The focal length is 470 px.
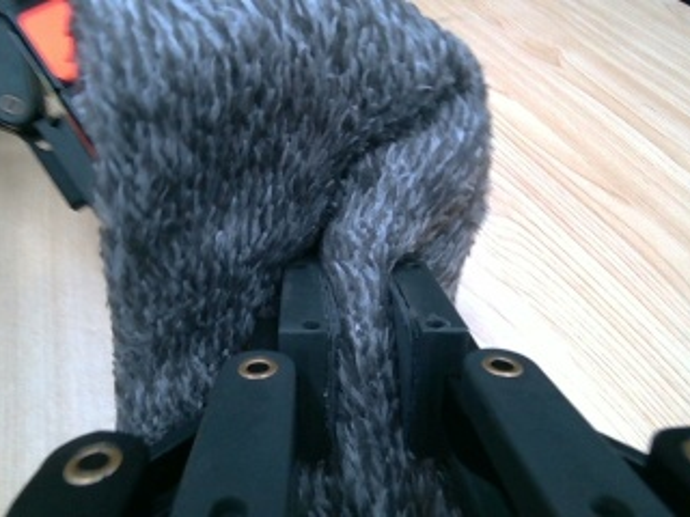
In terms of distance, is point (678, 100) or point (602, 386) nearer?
point (602, 386)

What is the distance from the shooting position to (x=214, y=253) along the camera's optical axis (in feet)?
0.270

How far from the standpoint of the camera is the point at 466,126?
0.093 meters

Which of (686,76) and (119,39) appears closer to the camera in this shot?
(119,39)

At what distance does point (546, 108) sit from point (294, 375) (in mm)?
315

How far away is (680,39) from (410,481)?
18.23 inches

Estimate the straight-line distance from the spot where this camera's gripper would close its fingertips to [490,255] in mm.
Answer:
144

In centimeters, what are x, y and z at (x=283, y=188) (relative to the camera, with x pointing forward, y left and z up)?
(8.4, 1.1, 1.3)

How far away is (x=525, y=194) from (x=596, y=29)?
232 mm

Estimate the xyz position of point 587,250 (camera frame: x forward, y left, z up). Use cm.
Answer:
(24.5, -12.2, 0.4)

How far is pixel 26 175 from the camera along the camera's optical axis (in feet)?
0.820

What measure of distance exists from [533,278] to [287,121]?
0.608ft

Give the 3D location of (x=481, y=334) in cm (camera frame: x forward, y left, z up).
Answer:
(20.9, -6.0, -3.4)

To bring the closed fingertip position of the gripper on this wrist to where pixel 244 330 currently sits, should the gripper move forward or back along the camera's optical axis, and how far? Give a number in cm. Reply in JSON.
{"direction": "back", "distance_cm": 2.2}

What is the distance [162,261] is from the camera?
79mm

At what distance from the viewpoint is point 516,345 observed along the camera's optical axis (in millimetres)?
207

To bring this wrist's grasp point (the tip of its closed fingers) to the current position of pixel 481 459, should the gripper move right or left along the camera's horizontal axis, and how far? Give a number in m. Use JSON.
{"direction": "right", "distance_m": 0.017}

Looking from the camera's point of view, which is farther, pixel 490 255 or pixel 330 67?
pixel 490 255

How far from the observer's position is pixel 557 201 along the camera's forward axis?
0.874 feet

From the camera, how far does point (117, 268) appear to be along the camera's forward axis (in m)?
0.077

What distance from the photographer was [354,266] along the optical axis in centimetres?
8.8

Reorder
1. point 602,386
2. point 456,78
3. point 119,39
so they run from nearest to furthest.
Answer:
point 119,39 < point 456,78 < point 602,386

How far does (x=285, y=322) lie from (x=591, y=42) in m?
0.416

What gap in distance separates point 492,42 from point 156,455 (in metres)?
0.397

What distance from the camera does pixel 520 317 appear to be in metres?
0.216

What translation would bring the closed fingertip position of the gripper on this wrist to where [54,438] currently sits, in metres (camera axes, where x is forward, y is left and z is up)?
(0.054, 0.109, -0.061)

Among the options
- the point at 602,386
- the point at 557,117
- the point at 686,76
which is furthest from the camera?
the point at 686,76
